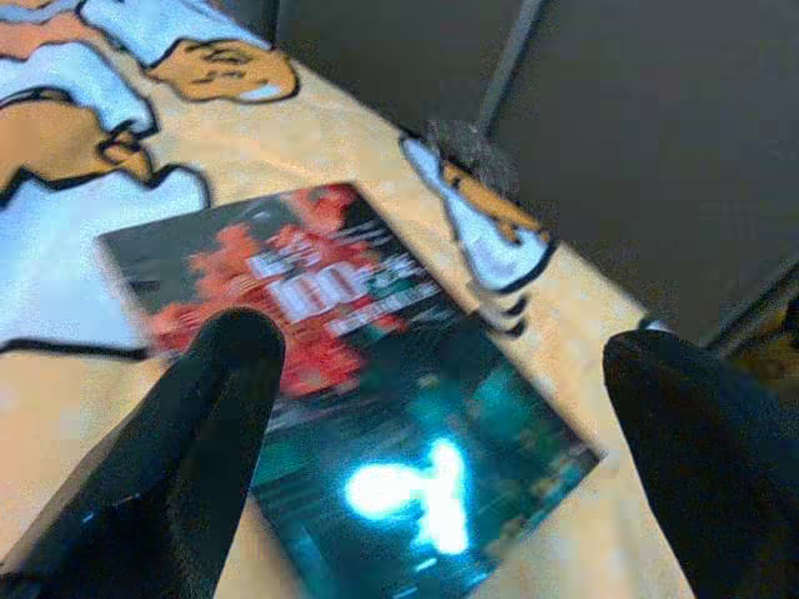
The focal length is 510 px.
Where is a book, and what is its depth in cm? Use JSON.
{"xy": [415, 454], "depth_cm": 19.9}
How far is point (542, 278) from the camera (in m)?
0.316
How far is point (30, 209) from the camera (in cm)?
22.5
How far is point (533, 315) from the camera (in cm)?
29.0
